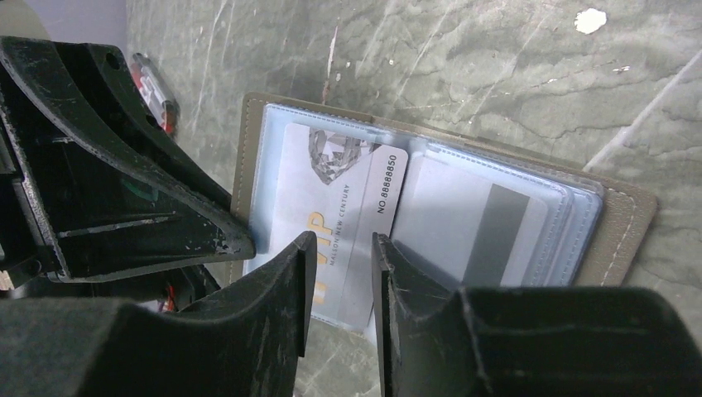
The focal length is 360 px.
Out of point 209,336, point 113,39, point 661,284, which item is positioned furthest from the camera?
point 113,39

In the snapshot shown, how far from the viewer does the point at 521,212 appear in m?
0.111

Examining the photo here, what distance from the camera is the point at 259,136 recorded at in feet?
0.521

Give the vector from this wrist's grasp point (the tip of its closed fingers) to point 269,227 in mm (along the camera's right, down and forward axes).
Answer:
(-35, -4, 18)

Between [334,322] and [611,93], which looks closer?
[611,93]

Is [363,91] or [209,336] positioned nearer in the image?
[209,336]

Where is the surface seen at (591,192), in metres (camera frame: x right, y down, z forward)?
(0.065, -0.001, 0.100)

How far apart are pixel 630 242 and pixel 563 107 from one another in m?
0.043

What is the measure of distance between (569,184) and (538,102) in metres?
0.029

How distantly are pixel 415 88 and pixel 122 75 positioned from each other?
0.475 ft

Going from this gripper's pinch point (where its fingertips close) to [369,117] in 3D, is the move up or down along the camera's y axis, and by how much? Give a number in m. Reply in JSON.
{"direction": "up", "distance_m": 0.051}

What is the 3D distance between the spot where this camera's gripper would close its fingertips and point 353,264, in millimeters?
16

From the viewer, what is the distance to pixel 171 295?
1.266 ft

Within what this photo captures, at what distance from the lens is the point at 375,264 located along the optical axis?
0.131m

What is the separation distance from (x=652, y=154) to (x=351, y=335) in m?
0.151

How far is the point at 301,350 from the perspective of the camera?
12.1 centimetres

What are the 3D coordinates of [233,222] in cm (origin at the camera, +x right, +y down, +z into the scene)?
(-5.7, 1.2, 16.4)

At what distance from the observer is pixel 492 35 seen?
12.3cm

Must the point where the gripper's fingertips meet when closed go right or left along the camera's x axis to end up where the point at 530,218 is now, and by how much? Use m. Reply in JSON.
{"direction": "right", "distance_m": 0.058}

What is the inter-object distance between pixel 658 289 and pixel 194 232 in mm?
169

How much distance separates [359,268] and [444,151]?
64 millimetres

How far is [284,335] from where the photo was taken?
0.093 m

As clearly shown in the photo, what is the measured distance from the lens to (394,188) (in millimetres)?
141

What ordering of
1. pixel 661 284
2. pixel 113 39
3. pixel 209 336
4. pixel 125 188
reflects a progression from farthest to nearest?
1. pixel 113 39
2. pixel 125 188
3. pixel 661 284
4. pixel 209 336

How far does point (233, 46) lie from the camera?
10.62 inches

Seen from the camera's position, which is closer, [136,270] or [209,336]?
[209,336]

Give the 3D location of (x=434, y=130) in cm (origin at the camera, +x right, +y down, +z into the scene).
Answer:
(3.0, -2.6, 14.2)
